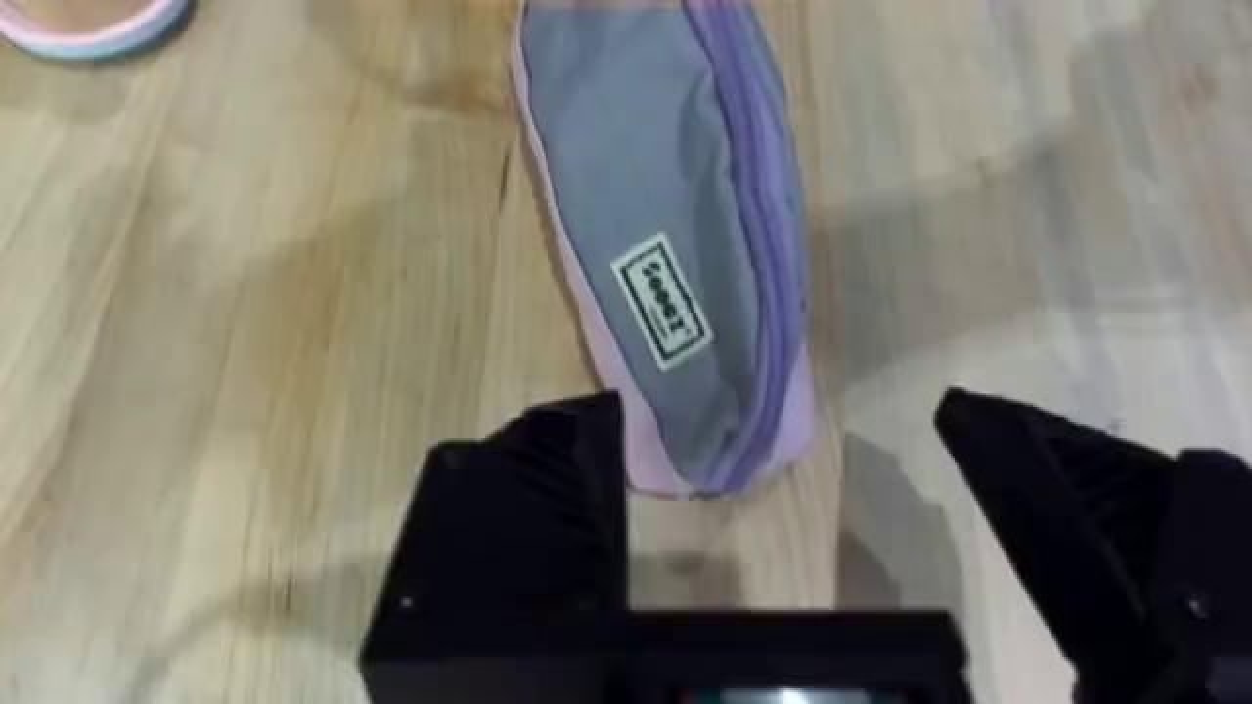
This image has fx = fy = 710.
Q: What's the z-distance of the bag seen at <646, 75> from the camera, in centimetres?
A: The camera is 21.1 centimetres from the bag seen at <646, 75>.
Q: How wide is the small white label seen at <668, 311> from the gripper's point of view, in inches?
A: Probably around 0.7 inches.
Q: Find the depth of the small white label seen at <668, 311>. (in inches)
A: Estimated at 8.5 inches.
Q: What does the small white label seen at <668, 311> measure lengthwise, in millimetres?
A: About 37 millimetres.
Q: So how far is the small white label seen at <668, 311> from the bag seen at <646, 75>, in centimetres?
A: They're about 7.0 centimetres apart.
